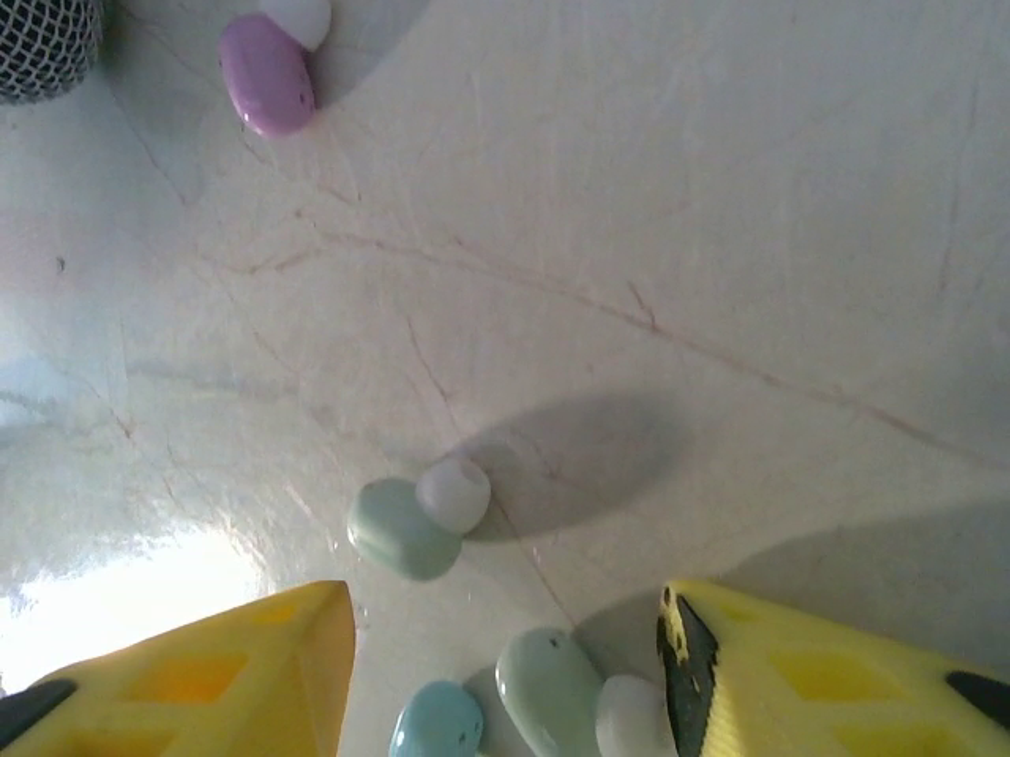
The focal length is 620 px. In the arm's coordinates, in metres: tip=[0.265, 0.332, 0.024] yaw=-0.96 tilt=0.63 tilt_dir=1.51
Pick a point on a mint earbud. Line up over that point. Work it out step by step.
Mint earbud: at (403, 529)
Spot straight below the gripper: (546, 582)
Offset right in the image ≈ -0.020 m
Offset up in the image ≈ 0.010 m
Image right, in the arm's axes = (cos(yaw), sin(yaw)) = (cos(-0.96), sin(-0.96)) = (0.574, -0.819)
Image up, in the arm's axes = (-sin(yaw), cos(yaw)) = (0.819, 0.574)
Move = offset right × image right + offset up × image up = -0.020 × (0.574, -0.819) + 0.010 × (0.819, 0.574) = (-0.003, 0.022) m
Goal = tip + move = (0.265, 0.332) + (-0.003, 0.022) = (0.262, 0.354) m
Length of the move = √((-0.003)² + 0.022²) = 0.022 m
Lined up to begin with (within 0.02 m)? 0.022 ≥ 0.02, so no
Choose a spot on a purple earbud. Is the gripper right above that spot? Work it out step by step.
Purple earbud: at (267, 71)
Spot straight below the gripper: (546, 582)
Offset right in the image ≈ -0.047 m
Offset up in the image ≈ 0.089 m
Image right, in the arm's axes = (cos(yaw), sin(yaw)) = (cos(-0.96), sin(-0.96)) = (0.574, -0.819)
Image up, in the arm's axes = (-sin(yaw), cos(yaw)) = (0.819, 0.574)
Move = offset right × image right + offset up × image up = -0.047 × (0.574, -0.819) + 0.089 × (0.819, 0.574) = (0.046, 0.090) m
Goal = tip + move = (0.265, 0.332) + (0.046, 0.090) = (0.311, 0.422) m
Length of the move = √(0.046² + 0.090²) = 0.101 m
Lined up (within 0.02 m)? 0.101 ≥ 0.02, so no
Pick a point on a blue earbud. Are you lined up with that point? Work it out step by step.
Blue earbud: at (437, 726)
Spot straight below the gripper: (546, 582)
Offset right in the image ≈ -0.017 m
Offset up in the image ≈ -0.026 m
Image right, in the arm's axes = (cos(yaw), sin(yaw)) = (cos(-0.96), sin(-0.96)) = (0.574, -0.819)
Image up, in the arm's axes = (-sin(yaw), cos(yaw)) = (0.819, 0.574)
Move = offset right × image right + offset up × image up = -0.017 × (0.574, -0.819) + (-0.026) × (0.819, 0.574) = (-0.031, -0.001) m
Goal = tip + move = (0.265, 0.332) + (-0.031, -0.001) = (0.234, 0.331) m
Length of the move = √((-0.031)² + (-0.001)²) = 0.031 m
Lined up (within 0.02 m)? 0.031 ≥ 0.02, so no
